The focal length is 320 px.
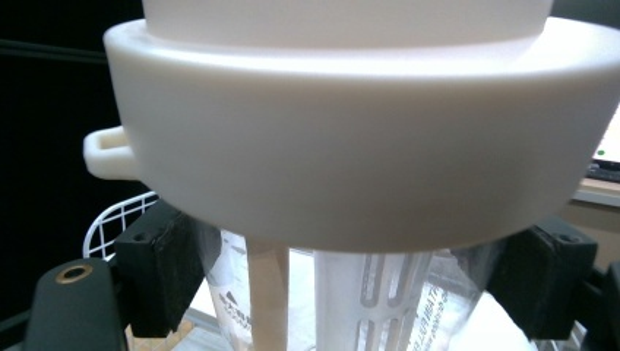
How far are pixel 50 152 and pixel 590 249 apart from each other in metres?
1.235

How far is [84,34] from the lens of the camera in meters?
1.001

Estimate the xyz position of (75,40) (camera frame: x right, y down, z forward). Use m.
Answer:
(-0.727, -0.419, 0.979)

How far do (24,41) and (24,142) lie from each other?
27.3 cm

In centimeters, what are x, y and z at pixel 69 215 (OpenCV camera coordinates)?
(-79.4, 13.4, 104.4)

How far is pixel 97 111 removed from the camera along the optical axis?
1095 mm

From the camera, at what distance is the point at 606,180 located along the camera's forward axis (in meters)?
1.408

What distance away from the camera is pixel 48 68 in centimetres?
92.3

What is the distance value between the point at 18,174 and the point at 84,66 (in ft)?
1.273

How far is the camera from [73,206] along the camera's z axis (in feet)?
3.463

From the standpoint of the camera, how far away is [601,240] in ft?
4.226

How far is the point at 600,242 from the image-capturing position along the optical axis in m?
1.290

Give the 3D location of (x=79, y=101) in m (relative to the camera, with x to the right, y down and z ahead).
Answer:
(-0.748, -0.240, 1.027)

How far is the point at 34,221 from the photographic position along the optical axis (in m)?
0.938

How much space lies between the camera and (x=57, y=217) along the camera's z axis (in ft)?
3.297
